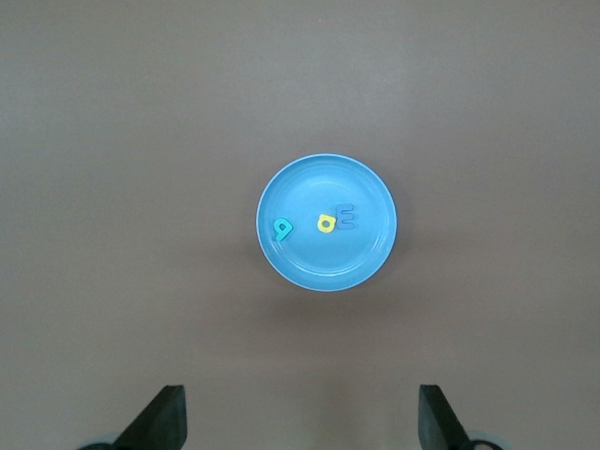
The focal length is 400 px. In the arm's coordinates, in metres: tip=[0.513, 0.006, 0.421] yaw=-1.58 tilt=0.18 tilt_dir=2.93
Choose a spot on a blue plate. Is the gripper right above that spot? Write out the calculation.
Blue plate: at (327, 209)
Going straight down, the gripper lands at: (331, 211)
Offset right in the picture ≈ -0.007 m
Offset up in the picture ≈ 0.002 m
Picture right, in the arm's axes = (cos(yaw), sin(yaw)) = (cos(-1.58), sin(-1.58)) = (-0.009, -1.000)
Picture up, in the arm's axes = (-sin(yaw), cos(yaw)) = (1.000, -0.009)
Move = offset right · picture right + offset up · picture up = -0.007 · (-0.009, -1.000) + 0.002 · (1.000, -0.009) = (0.002, 0.007) m
New position = tip + move = (0.513, 0.006) + (0.002, 0.007) = (0.515, 0.013) m
Length of the move = √(0.002² + 0.007²) = 0.007 m
Lined up (within 0.02 m)? 0.007 < 0.02, so yes
